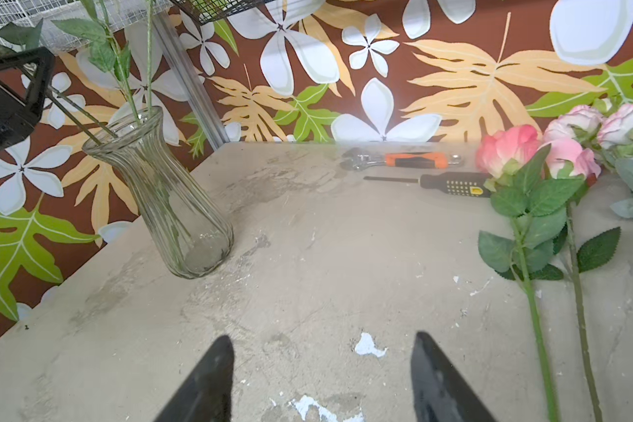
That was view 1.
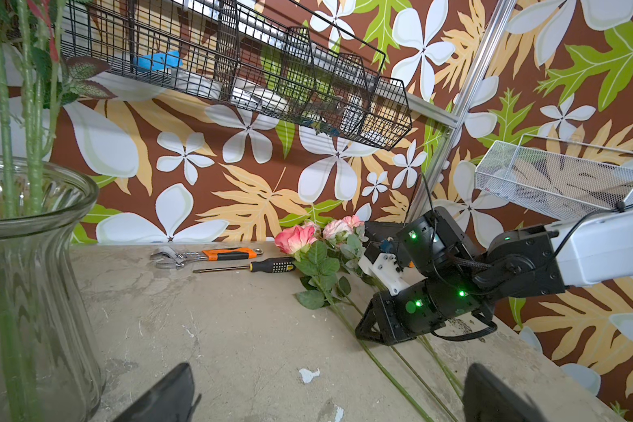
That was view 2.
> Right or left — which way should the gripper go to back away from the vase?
Right.
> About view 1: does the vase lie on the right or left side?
Left.
